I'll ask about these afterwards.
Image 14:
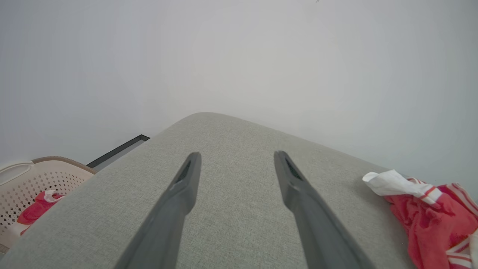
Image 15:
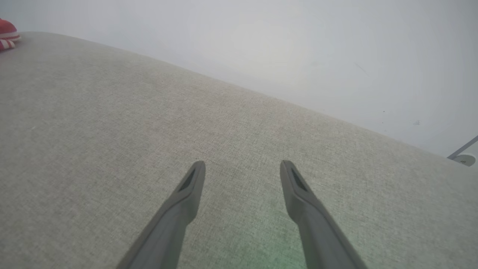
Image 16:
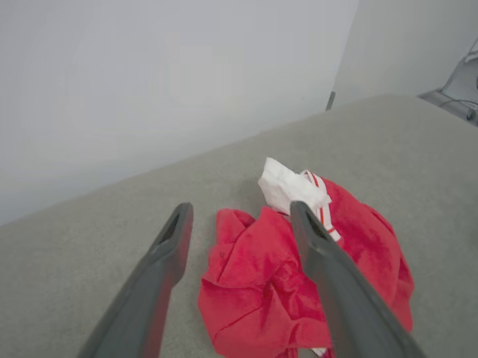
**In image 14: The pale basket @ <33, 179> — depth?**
47.4 centimetres

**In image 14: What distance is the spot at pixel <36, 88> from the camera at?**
46.4 centimetres

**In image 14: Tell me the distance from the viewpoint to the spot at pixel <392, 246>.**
24.0 centimetres

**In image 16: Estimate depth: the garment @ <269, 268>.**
23.7 centimetres

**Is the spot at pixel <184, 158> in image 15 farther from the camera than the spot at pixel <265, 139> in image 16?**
no

